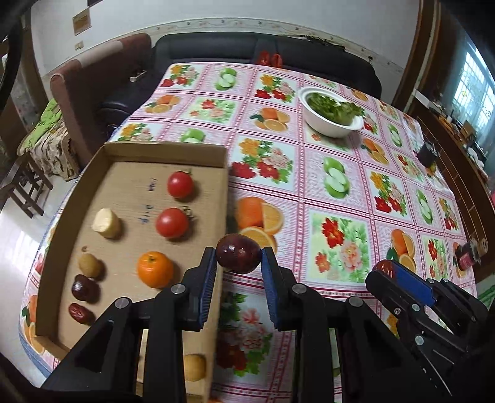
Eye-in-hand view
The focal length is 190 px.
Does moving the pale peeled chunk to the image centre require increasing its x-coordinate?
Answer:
yes
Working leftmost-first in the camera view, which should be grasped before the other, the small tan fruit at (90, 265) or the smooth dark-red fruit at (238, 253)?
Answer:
the small tan fruit
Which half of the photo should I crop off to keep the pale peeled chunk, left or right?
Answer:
right
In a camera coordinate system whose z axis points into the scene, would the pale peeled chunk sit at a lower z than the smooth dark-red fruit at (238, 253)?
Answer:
no
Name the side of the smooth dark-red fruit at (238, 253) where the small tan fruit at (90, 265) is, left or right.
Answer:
left
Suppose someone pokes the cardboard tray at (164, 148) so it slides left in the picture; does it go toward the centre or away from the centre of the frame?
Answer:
away from the centre
